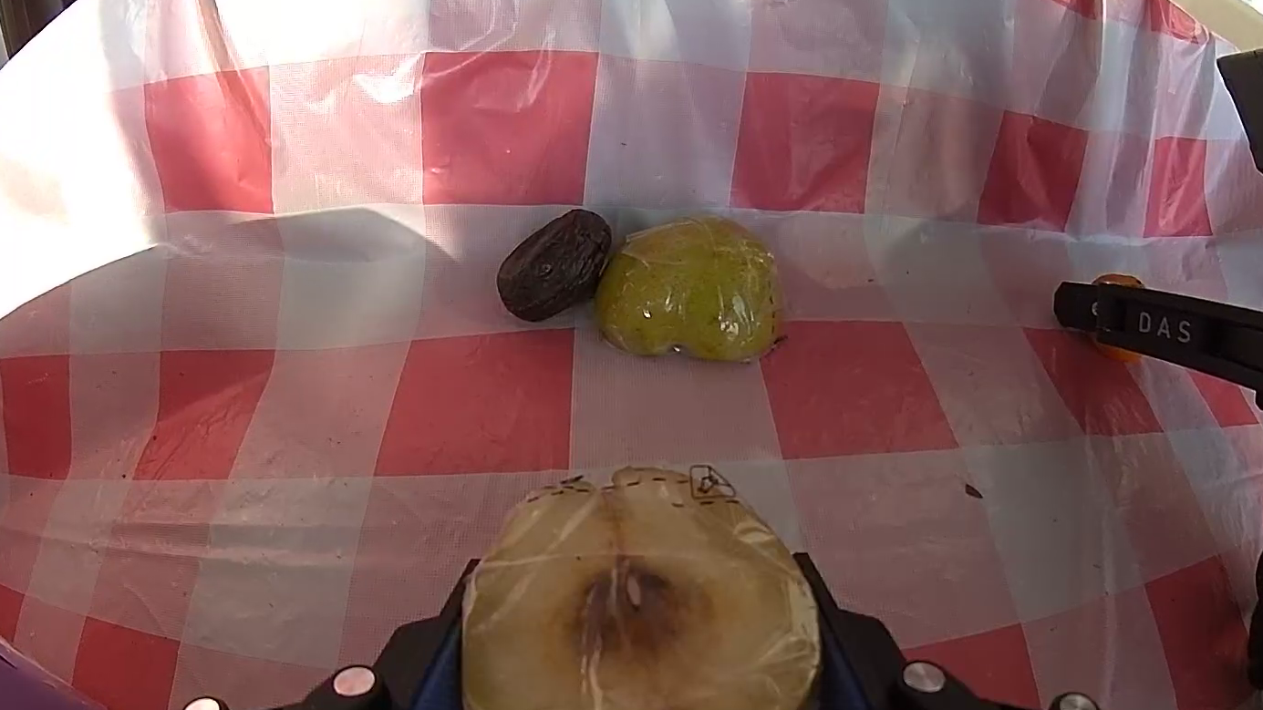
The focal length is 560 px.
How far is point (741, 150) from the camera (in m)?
0.18
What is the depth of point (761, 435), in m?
0.15
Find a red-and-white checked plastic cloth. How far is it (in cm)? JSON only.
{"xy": [235, 406], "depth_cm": 16.3}
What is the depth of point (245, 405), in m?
0.16
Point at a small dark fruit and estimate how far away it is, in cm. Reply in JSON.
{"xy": [554, 271], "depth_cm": 16.3}
